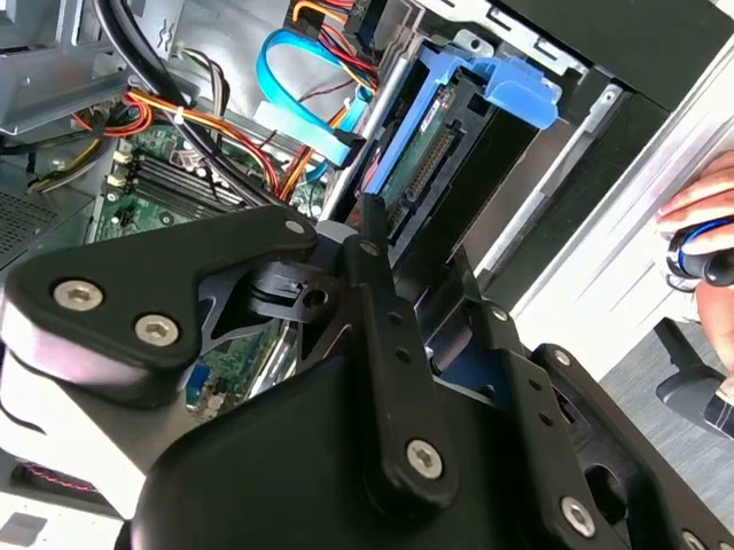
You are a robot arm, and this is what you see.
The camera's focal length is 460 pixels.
### Which object, the point at [623, 183] or the point at [721, 398], has more distance to the camera?
A: the point at [623, 183] B: the point at [721, 398]
B

### Depth to the point at [492, 149], please.
A: 133 mm B: 82 mm C: 32 mm D: 51 mm
A

### Tell me the distance between the point at [721, 398] and the point at [587, 202].
A: 564 mm B: 336 mm
A

### is the point at [399, 314] more distant from the lens than the point at [587, 202]
A: No B: Yes
A

### Is the distance from the camera to the point at [692, 437] smaller than the distance from the camera to the point at [586, 393]?
A: No B: Yes
A

### Roughly how far is the point at [399, 314] from the point at [586, 393] in the actual scene?
A: 52 mm B: 220 mm C: 107 mm
A

### From the point at [623, 183], how far is the point at [492, 149]?
A: 525 mm B: 307 mm
B

